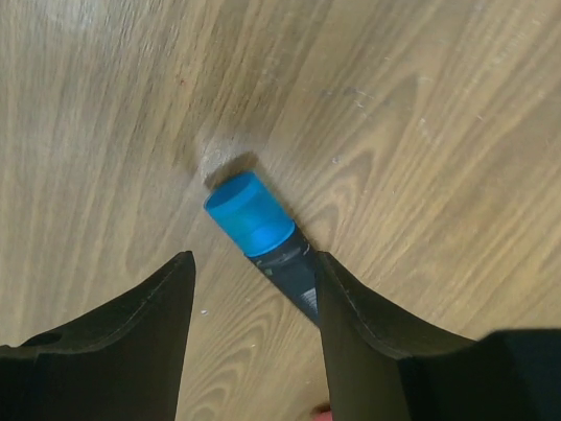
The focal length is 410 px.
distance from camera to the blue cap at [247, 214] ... 0.169 m
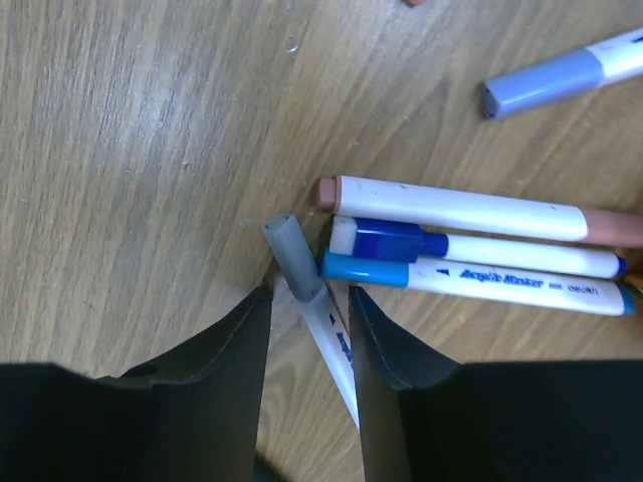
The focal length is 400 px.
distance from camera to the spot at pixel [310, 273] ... 0.139 m
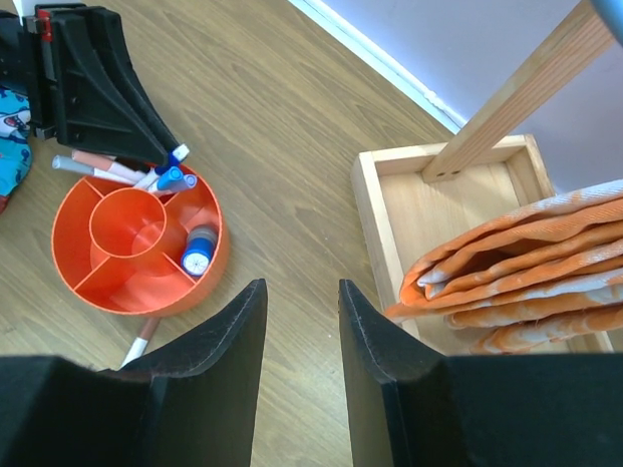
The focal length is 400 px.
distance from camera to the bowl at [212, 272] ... 0.362 m
